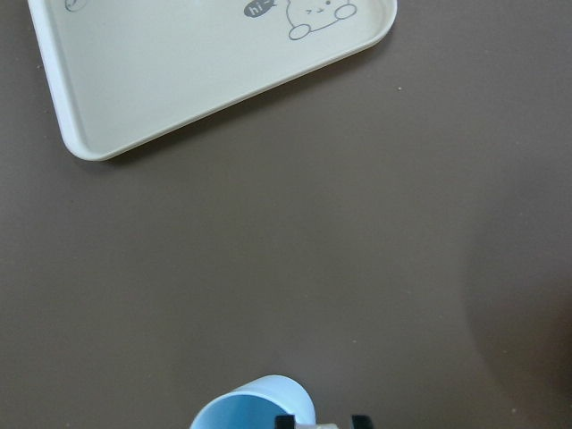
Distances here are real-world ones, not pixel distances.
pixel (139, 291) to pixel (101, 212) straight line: 0.079 m
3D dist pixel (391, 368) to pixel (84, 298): 0.258 m
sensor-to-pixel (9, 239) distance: 0.377 m
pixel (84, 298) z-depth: 0.355 m
